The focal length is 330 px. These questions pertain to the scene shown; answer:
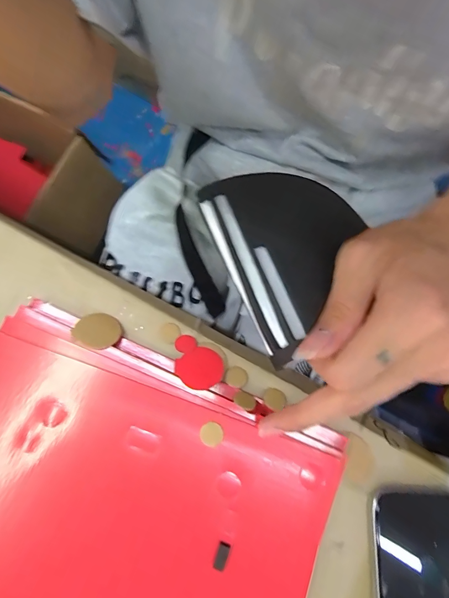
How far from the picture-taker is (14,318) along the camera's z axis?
8.25 inches

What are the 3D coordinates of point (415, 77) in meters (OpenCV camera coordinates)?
(0.133, -0.154, 0.233)

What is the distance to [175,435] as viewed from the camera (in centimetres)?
19.4

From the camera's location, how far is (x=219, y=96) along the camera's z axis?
294 millimetres

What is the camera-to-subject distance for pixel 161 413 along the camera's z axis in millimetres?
198

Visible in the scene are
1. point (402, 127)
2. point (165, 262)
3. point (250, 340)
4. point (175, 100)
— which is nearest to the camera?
point (402, 127)

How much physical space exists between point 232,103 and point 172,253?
0.168 meters

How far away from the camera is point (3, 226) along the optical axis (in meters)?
0.243

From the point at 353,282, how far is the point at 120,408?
14.9cm

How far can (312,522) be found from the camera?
0.181 m

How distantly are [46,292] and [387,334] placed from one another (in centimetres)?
20.9

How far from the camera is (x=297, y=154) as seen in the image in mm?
334

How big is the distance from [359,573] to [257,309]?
0.161m

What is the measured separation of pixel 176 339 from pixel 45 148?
0.860m

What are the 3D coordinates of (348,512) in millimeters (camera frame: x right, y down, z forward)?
(73, 125, 196)

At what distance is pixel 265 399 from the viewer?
0.686 ft

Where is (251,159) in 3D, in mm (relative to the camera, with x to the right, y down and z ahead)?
(29, -148, 355)

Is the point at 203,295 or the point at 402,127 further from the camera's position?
the point at 203,295

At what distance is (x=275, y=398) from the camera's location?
0.686ft

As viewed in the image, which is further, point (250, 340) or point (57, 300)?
point (250, 340)

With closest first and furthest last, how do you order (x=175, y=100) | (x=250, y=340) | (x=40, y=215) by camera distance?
1. (x=175, y=100)
2. (x=250, y=340)
3. (x=40, y=215)
